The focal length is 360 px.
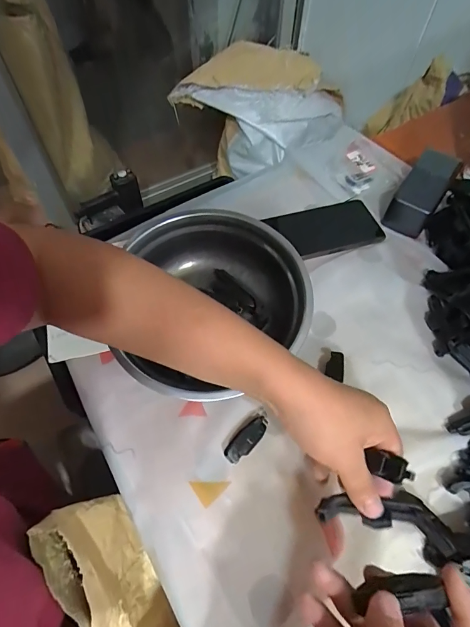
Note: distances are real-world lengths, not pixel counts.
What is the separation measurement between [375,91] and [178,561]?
4.946 ft

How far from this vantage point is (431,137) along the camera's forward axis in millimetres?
598

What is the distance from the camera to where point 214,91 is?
3.165ft

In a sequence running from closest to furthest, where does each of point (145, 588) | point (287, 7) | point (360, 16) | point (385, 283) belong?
point (145, 588) → point (385, 283) → point (287, 7) → point (360, 16)

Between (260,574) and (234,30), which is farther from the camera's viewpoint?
(234,30)

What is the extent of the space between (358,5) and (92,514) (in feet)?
4.691

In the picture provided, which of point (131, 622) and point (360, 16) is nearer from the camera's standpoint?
point (131, 622)

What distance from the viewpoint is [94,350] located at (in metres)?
0.389

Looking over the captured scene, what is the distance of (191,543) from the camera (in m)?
0.301

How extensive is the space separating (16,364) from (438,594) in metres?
1.018

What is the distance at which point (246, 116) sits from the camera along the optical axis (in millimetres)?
1007

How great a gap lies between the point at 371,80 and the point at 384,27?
0.481 feet

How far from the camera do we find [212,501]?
0.317m

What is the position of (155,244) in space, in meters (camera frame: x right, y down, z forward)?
(-0.089, -0.076, 0.401)

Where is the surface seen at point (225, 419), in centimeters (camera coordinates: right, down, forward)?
(-1.0, 10.4, 35.4)

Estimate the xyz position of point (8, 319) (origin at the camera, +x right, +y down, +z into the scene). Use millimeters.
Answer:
(-147, 4, 234)

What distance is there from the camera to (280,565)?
291 millimetres

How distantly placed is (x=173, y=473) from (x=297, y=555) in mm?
124

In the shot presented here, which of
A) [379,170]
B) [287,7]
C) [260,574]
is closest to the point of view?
[260,574]

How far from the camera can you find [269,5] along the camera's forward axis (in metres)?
1.039

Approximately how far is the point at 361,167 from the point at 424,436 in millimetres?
376

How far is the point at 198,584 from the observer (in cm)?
29.0

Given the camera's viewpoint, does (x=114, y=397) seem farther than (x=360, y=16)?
No
